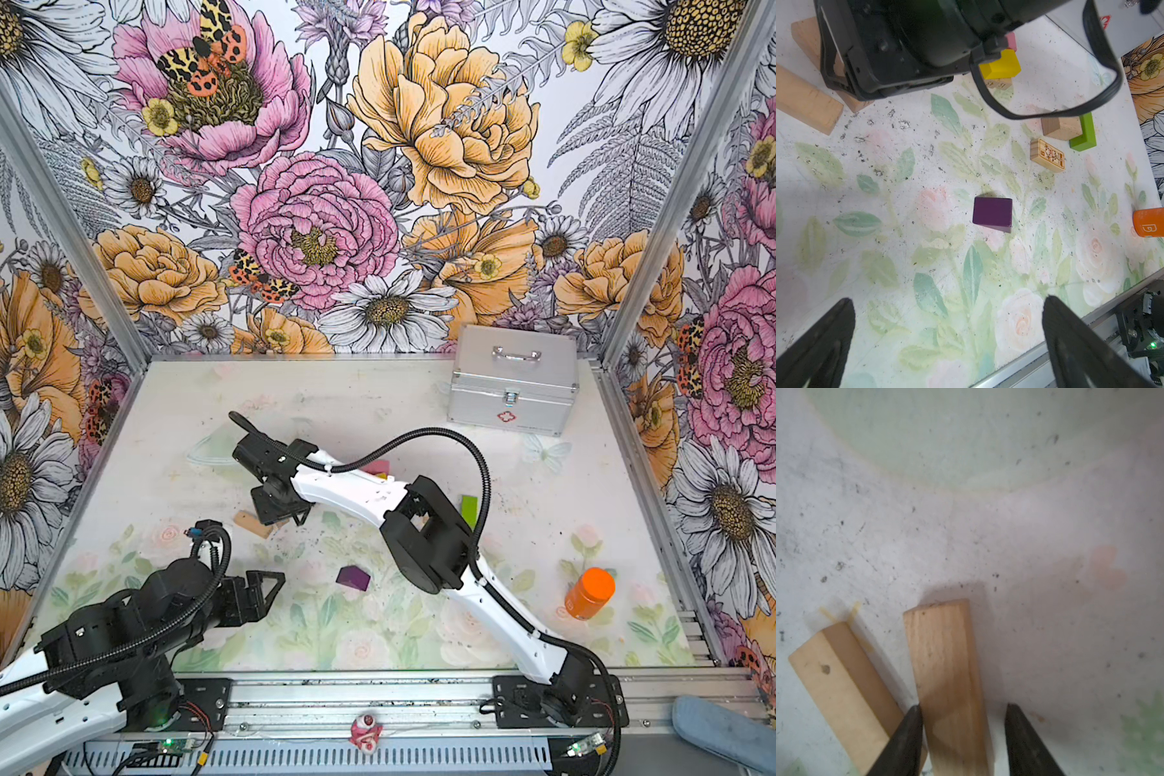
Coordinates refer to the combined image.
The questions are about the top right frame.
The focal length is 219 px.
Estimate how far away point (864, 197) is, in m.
0.191
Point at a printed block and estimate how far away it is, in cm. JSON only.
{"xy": [1047, 156], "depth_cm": 31.5}
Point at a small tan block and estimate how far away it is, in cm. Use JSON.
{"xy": [1059, 128], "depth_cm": 32.4}
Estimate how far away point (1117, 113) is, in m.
0.521
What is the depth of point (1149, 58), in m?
0.623
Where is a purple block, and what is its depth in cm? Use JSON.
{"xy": [992, 215], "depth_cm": 23.9}
